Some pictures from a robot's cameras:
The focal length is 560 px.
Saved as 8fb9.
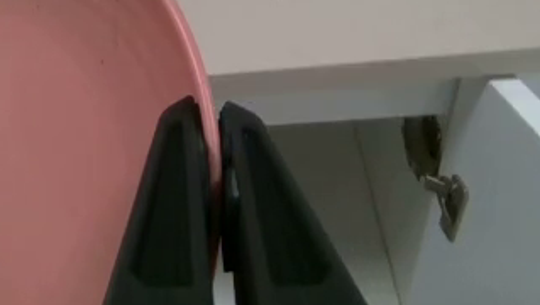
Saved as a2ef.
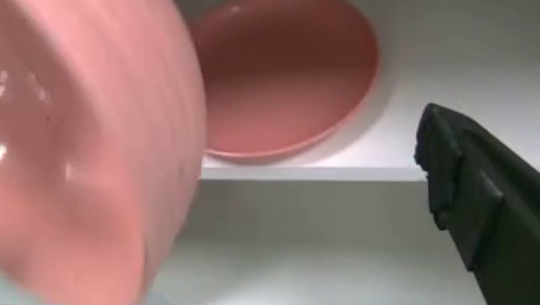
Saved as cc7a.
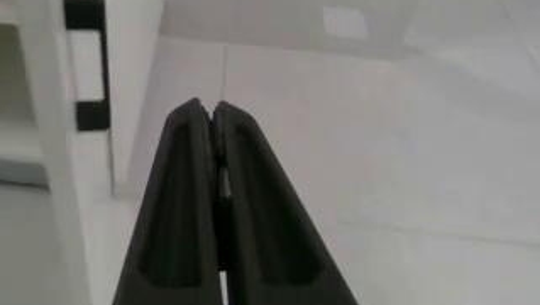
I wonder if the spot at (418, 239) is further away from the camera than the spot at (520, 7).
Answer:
no
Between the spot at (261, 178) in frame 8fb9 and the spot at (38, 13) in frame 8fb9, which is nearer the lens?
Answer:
spot at (261, 178) in frame 8fb9
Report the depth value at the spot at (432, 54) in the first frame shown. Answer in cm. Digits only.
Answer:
39.5
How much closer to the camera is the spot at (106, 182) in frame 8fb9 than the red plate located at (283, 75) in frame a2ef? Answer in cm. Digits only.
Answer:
26.2
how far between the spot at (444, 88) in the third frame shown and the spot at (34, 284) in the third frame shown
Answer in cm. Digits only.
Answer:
99.3
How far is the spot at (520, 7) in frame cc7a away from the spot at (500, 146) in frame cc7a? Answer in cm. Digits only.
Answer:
55.5
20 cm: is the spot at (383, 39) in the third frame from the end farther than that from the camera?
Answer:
yes
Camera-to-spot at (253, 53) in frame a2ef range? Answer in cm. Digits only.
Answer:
42.5
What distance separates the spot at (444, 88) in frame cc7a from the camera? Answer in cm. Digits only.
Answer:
135.7
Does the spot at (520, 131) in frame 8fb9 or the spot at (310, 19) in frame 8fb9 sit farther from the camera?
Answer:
spot at (310, 19) in frame 8fb9
